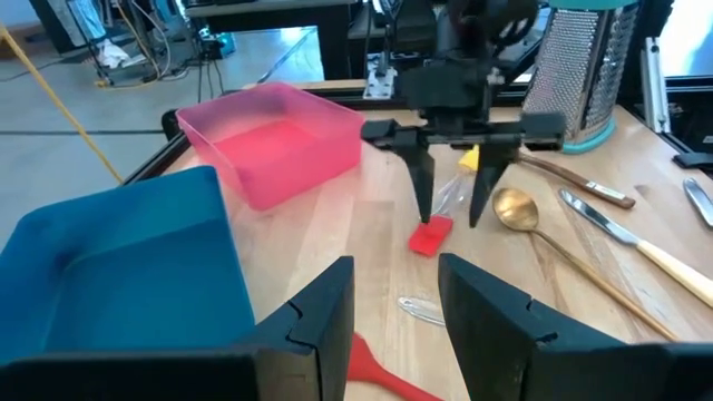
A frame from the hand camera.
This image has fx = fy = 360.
Suppose the cream plastic knife at (680,272) is dragged straight away from the gold spoon at (514,204). Which way does it move in the camera's view, right or left?
right

Someone told to hand over the right one of the cream plastic knife at (680,272) and the gold spoon at (514,204), as seen in this photo, gives the cream plastic knife at (680,272). Was that wrong?
no

